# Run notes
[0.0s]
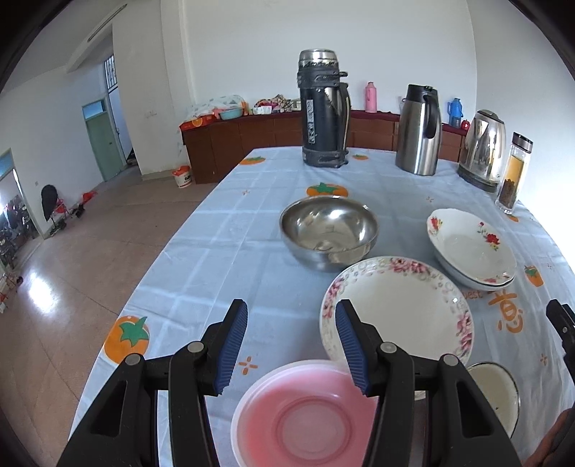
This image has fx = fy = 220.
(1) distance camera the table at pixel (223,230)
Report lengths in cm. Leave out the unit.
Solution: 38.2
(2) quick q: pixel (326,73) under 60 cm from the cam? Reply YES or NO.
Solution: YES
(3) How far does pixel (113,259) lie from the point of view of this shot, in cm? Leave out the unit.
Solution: 167.6
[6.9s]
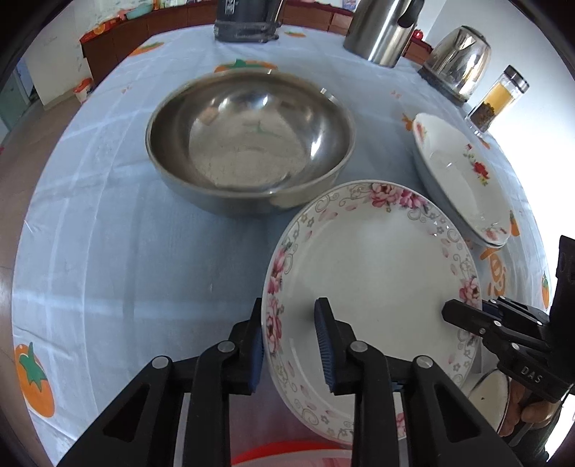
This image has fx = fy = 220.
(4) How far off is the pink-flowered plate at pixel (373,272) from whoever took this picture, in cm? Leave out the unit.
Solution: 14.3
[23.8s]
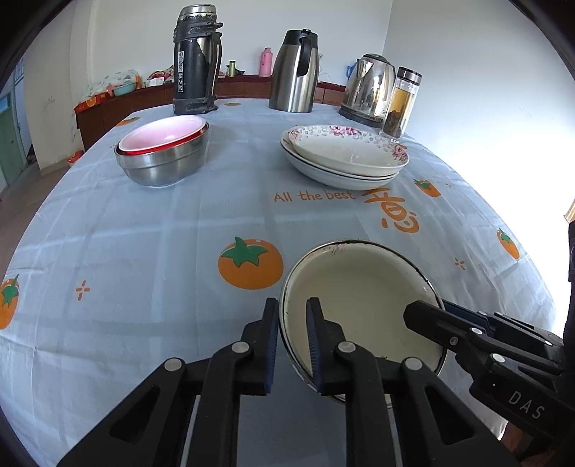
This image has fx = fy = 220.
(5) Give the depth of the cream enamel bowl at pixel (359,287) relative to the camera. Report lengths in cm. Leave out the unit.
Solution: 14.2
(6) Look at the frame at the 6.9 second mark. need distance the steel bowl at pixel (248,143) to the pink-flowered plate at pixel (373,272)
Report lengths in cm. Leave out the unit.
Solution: 12.3
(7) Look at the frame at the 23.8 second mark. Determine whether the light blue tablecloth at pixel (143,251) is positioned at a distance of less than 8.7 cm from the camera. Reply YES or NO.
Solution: NO
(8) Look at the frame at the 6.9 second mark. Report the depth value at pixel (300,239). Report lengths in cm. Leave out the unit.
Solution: 12.6
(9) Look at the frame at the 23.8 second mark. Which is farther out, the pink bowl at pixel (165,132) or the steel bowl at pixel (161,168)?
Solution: pink bowl
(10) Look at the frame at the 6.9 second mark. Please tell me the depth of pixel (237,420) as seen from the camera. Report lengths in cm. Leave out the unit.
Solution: 10.4
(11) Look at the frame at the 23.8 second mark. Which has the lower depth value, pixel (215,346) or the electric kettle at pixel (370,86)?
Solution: pixel (215,346)
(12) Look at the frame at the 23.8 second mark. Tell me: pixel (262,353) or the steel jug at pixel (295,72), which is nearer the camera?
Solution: pixel (262,353)
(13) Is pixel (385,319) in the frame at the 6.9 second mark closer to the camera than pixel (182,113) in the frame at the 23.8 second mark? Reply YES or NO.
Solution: YES
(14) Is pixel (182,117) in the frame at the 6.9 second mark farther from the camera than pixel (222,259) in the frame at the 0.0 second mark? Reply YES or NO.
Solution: NO
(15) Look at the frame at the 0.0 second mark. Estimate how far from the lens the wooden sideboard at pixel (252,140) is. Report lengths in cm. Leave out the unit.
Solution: 221.0
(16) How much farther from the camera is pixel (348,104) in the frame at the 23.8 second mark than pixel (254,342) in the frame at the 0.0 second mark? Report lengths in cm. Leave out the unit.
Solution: 35.7
